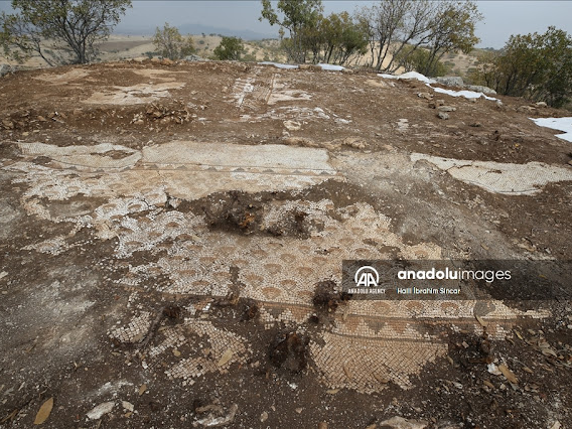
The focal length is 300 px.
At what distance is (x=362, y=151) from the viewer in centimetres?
595

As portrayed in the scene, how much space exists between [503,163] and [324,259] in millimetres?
4534

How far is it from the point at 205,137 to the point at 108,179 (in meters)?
2.12

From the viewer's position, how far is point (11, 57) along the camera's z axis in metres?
15.0

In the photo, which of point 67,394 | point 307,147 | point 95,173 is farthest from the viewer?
point 307,147

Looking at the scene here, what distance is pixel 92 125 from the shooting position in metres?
6.62

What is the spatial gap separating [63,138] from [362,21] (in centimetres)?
1741

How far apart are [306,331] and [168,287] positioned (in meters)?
1.53

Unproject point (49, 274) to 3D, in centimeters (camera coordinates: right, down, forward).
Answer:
(-257, 65, 335)

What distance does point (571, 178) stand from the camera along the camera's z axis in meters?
5.32

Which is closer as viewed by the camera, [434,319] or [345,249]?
[434,319]

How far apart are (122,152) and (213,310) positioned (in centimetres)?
416

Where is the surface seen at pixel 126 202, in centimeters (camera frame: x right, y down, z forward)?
(-231, -17, 443)

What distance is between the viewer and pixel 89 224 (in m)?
4.03

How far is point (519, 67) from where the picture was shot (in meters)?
14.7

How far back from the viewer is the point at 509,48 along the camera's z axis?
1504cm

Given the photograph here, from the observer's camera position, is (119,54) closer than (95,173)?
No

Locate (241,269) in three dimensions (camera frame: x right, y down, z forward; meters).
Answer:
(-0.51, 0.63, 3.48)

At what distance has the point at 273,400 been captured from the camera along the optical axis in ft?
7.80

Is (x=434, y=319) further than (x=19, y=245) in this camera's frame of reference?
No

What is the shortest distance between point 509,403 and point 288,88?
30.9 ft

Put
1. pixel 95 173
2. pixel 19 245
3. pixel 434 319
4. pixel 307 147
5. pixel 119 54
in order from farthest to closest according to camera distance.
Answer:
1. pixel 119 54
2. pixel 307 147
3. pixel 95 173
4. pixel 19 245
5. pixel 434 319

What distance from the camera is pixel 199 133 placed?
6.49 m
